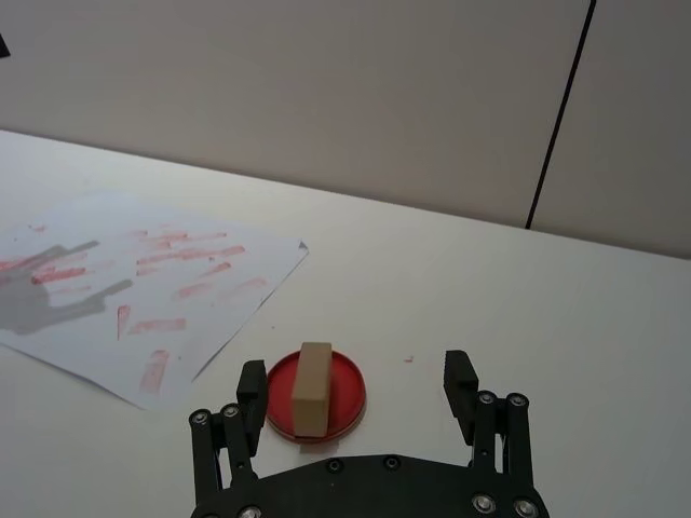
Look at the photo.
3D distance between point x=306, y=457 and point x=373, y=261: 19 cm
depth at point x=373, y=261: 39 cm
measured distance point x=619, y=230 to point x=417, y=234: 19 cm
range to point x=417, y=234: 42 cm
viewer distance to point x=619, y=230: 39 cm
